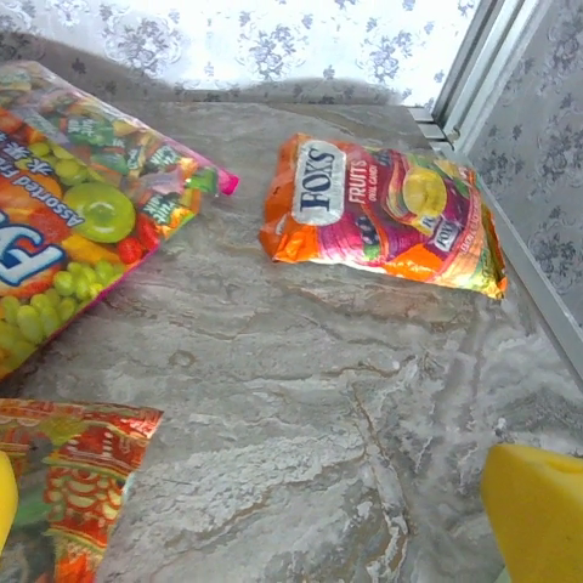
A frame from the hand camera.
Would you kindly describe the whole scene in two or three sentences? Three brightly coloured packets rest on a grey, marble-patterned surface, two of them printed with fruit and one mostly red and gold. Behind them is a pale backdrop with a floral pattern, and a metal frame runs along the right side. Parts of a yellow gripper show at the lower left and right edges.
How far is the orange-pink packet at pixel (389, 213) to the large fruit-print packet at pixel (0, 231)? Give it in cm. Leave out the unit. 23.4
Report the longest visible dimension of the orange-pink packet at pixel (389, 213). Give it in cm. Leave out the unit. 15.9
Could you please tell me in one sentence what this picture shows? Colourful packets, including bags of sweets, lie on a grey marbled surface, with yellow gripper fingers visible at the edges.
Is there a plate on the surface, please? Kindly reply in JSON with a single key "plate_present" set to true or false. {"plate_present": false}
